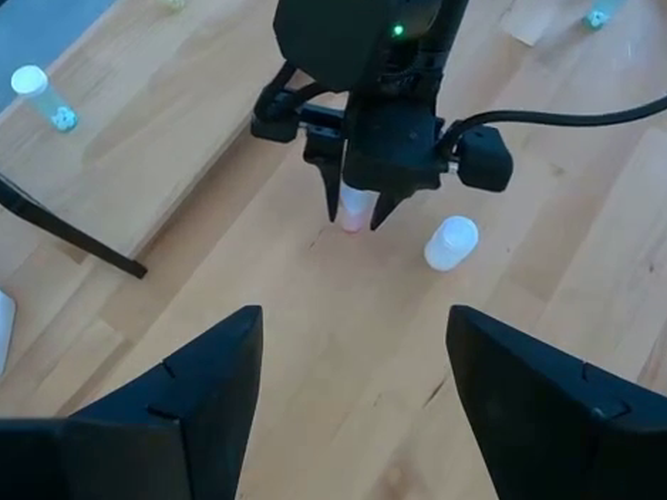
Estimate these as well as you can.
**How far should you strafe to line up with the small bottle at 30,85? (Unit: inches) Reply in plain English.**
The left-right offset of the small bottle at 30,85 with respect to the end effector is 9.4 inches left.

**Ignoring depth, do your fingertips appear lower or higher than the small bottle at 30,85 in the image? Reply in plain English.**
In the image, the fingertips appear lower than the small bottle at 30,85.

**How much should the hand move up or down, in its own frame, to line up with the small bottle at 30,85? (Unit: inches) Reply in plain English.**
In the gripper's frame, the vertical correction needed to align with the small bottle at 30,85 is 2.2 inches up.

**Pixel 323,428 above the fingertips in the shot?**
No.

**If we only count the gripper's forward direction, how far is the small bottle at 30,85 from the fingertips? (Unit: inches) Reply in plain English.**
For the fingertips to be even with the small bottle at 30,85, the arm must advance 11.7 inches.

